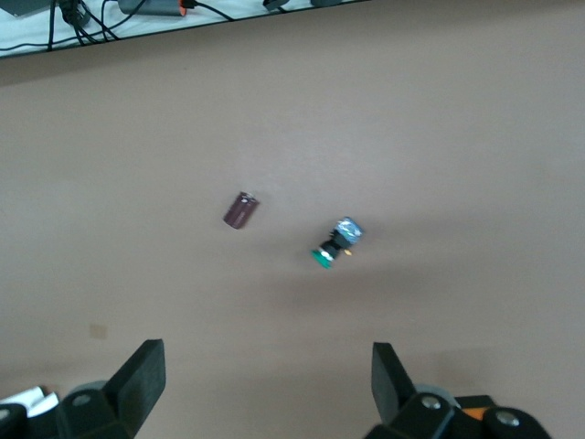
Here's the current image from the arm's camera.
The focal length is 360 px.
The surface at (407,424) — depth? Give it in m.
approximately 0.095 meters
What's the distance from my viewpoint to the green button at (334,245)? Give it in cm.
approximately 51.9 centimeters
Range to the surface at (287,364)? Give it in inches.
approximately 22.1 inches
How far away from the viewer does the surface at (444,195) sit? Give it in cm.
approximately 52.1 centimeters
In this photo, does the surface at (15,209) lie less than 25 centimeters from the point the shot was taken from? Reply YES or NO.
NO
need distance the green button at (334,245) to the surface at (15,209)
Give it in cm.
approximately 52.5 centimeters
